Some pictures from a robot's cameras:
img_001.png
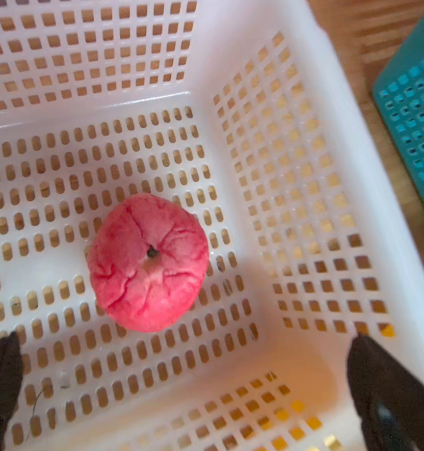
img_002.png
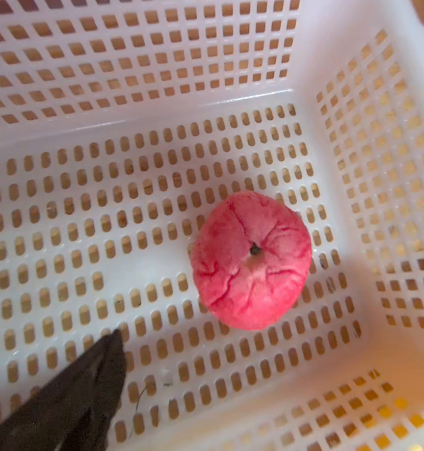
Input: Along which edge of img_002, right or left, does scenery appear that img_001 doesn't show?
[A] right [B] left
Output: B
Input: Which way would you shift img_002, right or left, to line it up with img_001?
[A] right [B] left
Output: B
